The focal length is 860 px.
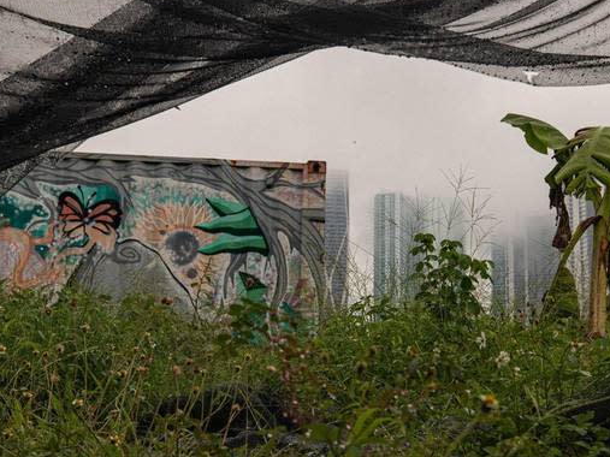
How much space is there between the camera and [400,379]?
5.11 feet

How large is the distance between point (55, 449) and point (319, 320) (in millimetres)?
2606

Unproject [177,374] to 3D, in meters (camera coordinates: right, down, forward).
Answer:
(-0.49, 0.56, 3.34)

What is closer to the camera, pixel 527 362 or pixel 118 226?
pixel 527 362

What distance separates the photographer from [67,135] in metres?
2.41

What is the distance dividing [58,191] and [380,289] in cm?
639

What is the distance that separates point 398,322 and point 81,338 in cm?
168

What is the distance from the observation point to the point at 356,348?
14.4 ft

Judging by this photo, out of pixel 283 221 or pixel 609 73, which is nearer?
pixel 609 73

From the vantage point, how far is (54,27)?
232 cm

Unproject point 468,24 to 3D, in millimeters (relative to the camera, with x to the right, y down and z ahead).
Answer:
(471, -588, 2444)

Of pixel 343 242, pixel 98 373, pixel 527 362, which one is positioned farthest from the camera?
pixel 343 242

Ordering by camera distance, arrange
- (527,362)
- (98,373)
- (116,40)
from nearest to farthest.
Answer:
(116,40), (527,362), (98,373)

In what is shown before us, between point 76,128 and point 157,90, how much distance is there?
9.9 inches

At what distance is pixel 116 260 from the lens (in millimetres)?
10694

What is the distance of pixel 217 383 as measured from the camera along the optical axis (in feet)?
11.5

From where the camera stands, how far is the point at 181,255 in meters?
10.8

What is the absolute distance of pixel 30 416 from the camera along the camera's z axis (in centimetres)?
330

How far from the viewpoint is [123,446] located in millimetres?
2582

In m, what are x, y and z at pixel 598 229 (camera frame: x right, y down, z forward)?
(1.87, 0.00, 5.46)

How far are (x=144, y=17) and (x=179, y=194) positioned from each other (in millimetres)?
8718

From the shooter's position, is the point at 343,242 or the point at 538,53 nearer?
the point at 538,53

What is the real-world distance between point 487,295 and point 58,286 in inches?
249
